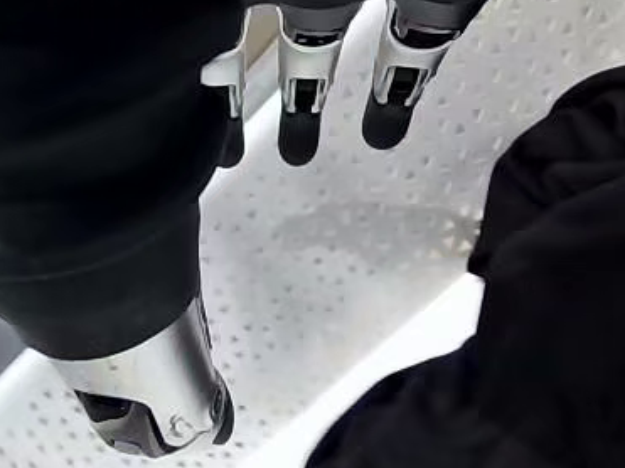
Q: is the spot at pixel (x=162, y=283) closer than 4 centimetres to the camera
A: No
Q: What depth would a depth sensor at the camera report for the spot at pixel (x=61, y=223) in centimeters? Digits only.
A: 5.2
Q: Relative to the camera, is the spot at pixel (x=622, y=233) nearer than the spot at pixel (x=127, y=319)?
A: No
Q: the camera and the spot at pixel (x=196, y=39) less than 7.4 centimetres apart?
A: Yes
